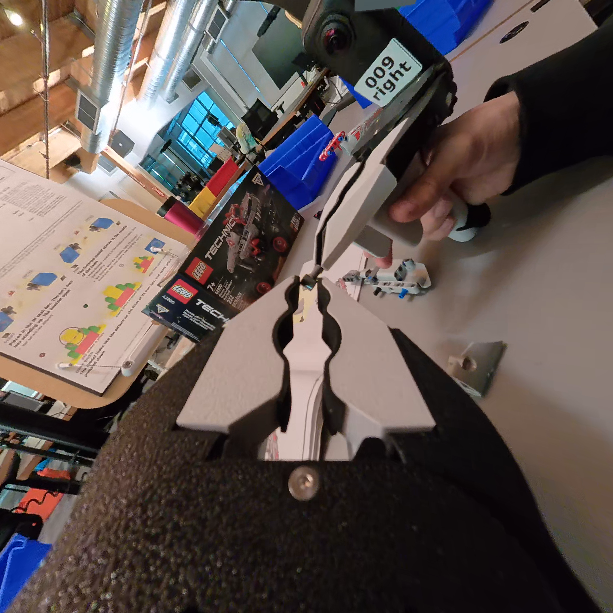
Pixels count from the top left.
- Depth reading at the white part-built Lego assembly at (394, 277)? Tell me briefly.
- Looks like 245 mm.
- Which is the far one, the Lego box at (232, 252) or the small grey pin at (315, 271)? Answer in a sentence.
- The Lego box lies farther out.
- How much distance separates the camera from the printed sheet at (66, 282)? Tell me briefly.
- Close to 419 mm.
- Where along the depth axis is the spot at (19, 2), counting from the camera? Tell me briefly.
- Roughly 2947 mm from the viewpoint.
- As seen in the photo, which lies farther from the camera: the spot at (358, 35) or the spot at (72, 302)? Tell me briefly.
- The spot at (72, 302), by depth.
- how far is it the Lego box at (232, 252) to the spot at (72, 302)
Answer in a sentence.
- The distance is about 268 mm.
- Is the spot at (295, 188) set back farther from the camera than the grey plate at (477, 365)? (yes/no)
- Yes.
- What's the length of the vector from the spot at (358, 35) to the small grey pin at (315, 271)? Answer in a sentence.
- The distance is about 160 mm.
